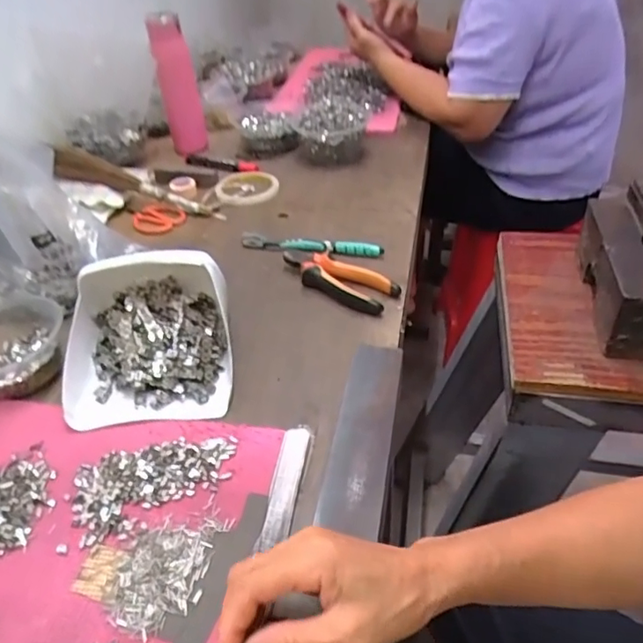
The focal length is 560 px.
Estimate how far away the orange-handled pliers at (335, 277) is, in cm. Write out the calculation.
Edges: (283, 252), (398, 298)
Real size parallel to the image plane ≈ 14.5 cm
Size in pixels = √((398 - 283)² + (298 - 252)²) = 124 px
Depth = focal length × real size / size in pixels = 560 × 14.5 / 124 = 65.5 cm
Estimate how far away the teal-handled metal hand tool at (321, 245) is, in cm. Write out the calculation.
Edges: (242, 240), (384, 251)
Real size parallel to the image plane ≈ 18.4 cm
Size in pixels = √((384 - 242)² + (251 - 240)²) = 142 px
Depth = focal length × real size / size in pixels = 560 × 18.4 / 142 = 72.6 cm
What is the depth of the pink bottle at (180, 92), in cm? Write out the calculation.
Edges: (160, 11), (193, 153)
Real size parallel to the image plane ≈ 24.7 cm
Size in pixels = √((193 - 160)² + (153 - 11)²) = 146 px
Depth = focal length × real size / size in pixels = 560 × 24.7 / 146 = 94.7 cm
